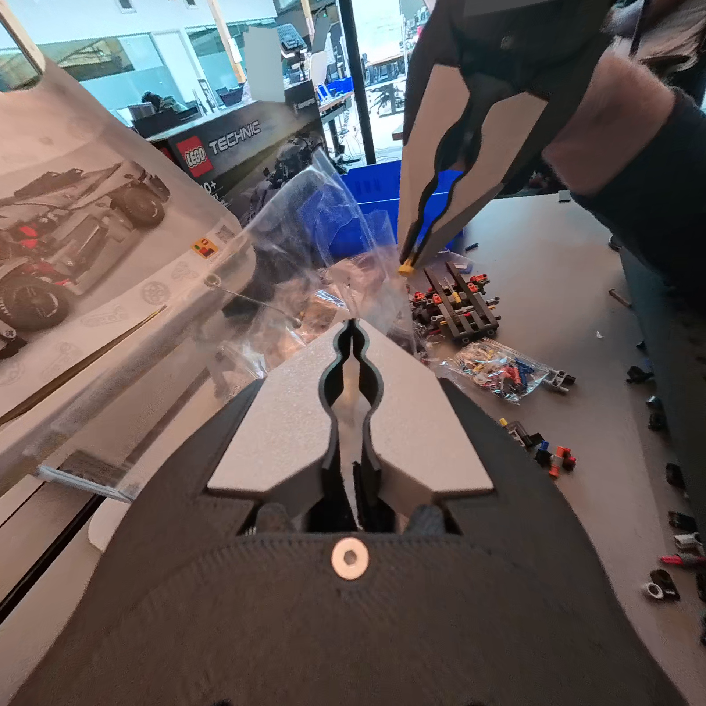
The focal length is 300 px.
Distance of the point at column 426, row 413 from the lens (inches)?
around 3.2in
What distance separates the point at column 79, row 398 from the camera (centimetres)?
around 18.4cm
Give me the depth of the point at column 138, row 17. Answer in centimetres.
around 448.1cm
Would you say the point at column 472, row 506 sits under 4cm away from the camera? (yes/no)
no
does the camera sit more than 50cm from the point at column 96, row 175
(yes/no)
no
